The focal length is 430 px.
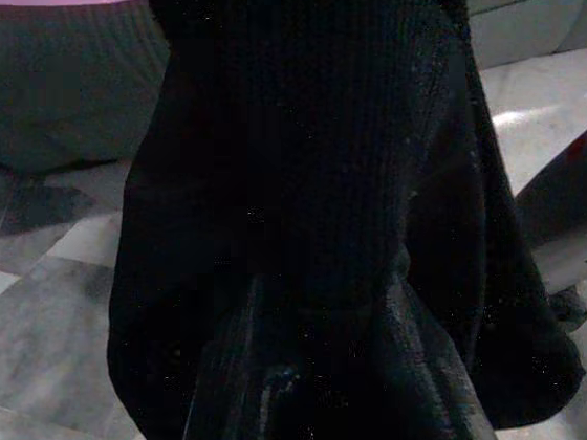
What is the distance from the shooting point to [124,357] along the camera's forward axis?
0.362 feet

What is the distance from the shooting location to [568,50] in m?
0.94

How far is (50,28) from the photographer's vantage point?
611 mm

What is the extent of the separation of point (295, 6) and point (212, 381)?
0.05 meters

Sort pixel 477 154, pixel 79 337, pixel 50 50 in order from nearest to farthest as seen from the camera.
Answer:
pixel 477 154 < pixel 50 50 < pixel 79 337

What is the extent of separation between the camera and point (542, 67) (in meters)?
0.94

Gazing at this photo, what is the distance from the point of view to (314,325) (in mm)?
62

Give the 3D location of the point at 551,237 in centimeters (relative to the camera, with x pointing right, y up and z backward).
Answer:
(18.5, -1.3, -30.6)

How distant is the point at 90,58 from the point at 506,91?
82.8 cm

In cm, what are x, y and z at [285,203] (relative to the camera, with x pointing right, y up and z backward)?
(-0.1, 0.2, -5.8)

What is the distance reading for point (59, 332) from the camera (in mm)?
813

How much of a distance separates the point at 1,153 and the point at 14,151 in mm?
32

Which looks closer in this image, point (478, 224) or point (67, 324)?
point (478, 224)

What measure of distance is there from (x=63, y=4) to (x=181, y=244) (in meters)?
0.64

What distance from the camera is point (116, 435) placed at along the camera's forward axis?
0.71 metres

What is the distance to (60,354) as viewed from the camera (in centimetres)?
79.2

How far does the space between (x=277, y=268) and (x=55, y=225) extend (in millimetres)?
1021

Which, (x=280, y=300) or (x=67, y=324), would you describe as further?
(x=67, y=324)

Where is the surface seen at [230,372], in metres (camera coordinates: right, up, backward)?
(-0.009, -0.021, -0.058)

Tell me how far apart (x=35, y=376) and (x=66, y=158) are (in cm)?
45.7

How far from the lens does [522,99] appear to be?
0.91m

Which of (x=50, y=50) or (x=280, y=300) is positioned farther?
(x=50, y=50)

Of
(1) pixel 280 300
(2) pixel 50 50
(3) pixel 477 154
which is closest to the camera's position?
(1) pixel 280 300
